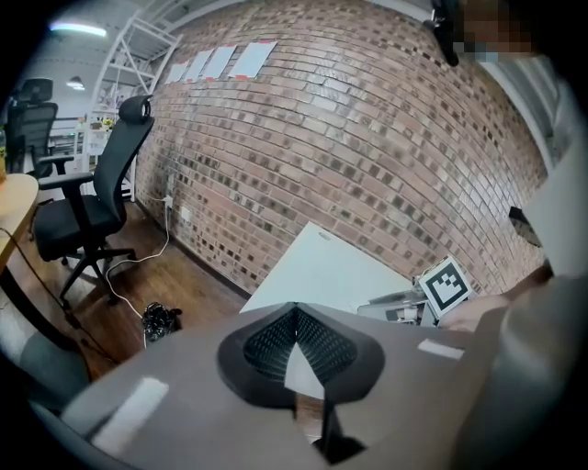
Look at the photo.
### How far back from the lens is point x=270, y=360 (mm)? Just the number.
72

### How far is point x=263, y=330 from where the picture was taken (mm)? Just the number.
67

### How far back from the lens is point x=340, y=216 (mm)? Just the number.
627

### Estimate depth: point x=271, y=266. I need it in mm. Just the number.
813

